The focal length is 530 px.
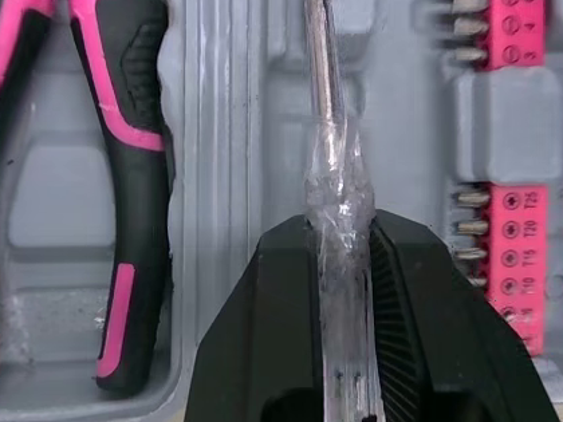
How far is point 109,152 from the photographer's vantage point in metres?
0.135

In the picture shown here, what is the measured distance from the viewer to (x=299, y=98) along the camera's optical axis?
0.141m

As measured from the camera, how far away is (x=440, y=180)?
0.482ft

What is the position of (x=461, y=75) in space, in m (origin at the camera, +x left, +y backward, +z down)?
(-0.049, -0.142, -0.037)

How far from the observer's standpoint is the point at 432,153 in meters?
0.147

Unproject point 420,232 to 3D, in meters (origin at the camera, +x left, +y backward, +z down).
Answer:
(-0.022, -0.083, 0.003)

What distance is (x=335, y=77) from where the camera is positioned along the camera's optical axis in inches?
4.27

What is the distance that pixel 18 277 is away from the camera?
0.469 ft

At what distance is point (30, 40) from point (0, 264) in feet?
0.192

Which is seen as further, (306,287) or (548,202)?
(548,202)

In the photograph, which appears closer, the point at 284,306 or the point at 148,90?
the point at 284,306

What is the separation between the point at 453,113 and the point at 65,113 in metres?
0.104

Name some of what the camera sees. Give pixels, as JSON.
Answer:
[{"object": "clear screwdriver", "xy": [323, 90]}]

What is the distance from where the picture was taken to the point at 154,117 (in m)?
0.134

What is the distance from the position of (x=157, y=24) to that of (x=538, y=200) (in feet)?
0.363

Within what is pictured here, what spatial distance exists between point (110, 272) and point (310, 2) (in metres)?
0.085

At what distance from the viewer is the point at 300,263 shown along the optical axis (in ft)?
0.250

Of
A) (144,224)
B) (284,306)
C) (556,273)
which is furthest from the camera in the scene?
(556,273)
